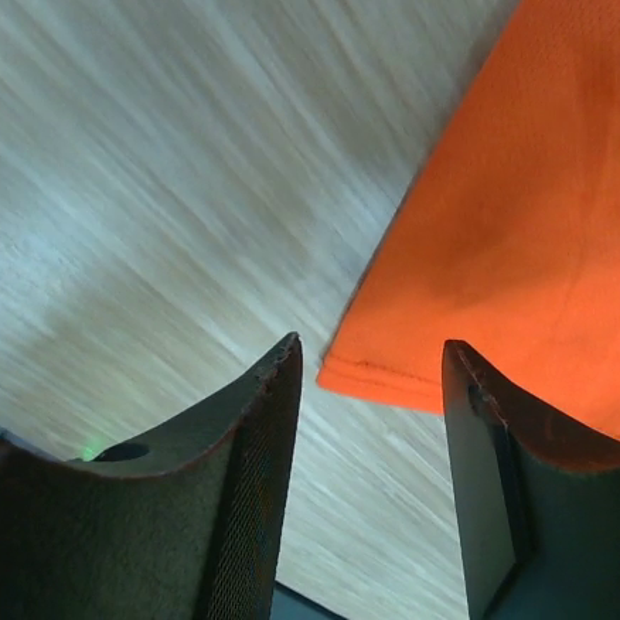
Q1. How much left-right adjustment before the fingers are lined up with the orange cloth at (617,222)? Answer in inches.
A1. right: 2.5

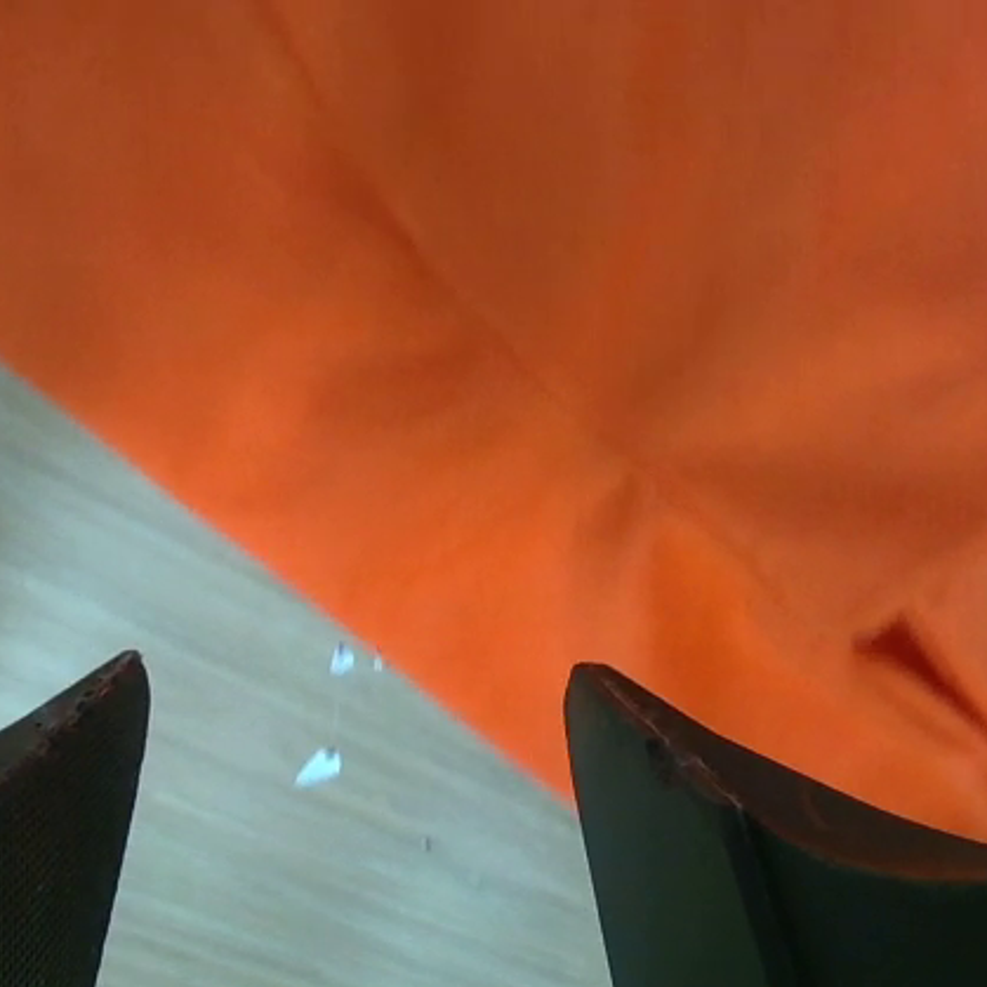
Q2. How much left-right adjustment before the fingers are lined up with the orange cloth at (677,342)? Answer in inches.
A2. right: 2.5

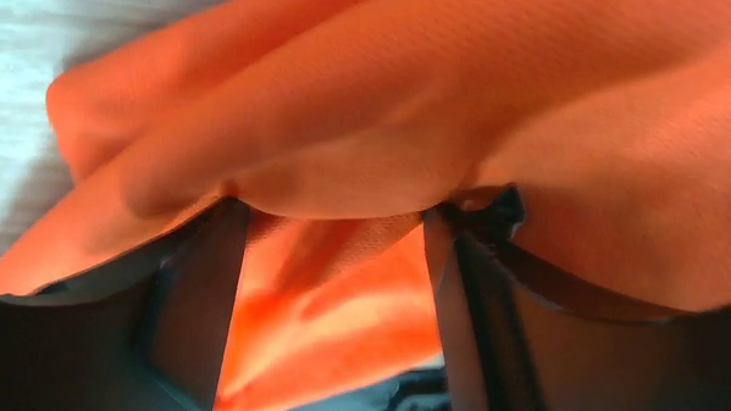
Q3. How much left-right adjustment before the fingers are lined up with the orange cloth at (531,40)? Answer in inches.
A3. right: 1.5

